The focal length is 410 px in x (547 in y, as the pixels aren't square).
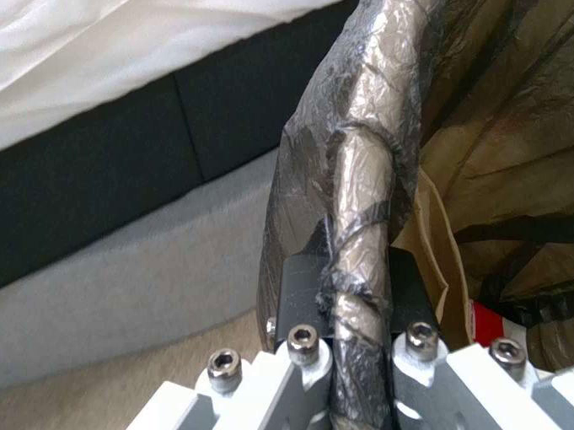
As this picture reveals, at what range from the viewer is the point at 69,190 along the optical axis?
48.8cm

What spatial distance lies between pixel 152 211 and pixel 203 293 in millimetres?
123

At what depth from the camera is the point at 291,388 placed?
0.287ft

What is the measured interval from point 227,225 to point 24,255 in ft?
0.792

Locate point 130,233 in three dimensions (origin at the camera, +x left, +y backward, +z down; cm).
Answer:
(20.1, -53.9, 1.8)

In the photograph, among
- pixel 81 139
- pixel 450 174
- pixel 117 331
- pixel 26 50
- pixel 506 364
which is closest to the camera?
pixel 506 364

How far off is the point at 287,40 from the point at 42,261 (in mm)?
363

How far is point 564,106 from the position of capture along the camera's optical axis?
0.192 metres

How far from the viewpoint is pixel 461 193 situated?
0.769 ft

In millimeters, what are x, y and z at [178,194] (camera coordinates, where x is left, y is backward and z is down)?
(143, -551, -20)

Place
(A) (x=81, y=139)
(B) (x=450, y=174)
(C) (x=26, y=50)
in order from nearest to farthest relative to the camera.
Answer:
(B) (x=450, y=174), (C) (x=26, y=50), (A) (x=81, y=139)

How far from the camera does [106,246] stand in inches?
21.04

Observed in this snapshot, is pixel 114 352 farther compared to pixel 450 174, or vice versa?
pixel 114 352

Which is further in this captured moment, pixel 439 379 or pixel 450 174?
pixel 450 174

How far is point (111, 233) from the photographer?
1.767ft

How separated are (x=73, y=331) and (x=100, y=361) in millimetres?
68

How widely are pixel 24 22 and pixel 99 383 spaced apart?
1.388ft

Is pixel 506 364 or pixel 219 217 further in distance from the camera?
pixel 219 217

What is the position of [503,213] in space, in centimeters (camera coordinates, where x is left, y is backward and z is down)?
(-12.6, -23.4, -0.1)

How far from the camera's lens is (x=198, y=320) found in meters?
0.639

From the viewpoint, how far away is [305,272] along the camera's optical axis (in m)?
0.123

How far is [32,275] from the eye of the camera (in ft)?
1.726

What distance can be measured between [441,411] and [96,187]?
0.491 meters
